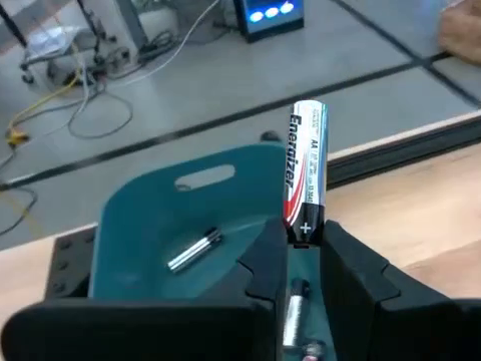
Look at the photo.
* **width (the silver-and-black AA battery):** 1.3cm
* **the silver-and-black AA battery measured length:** 5.0cm
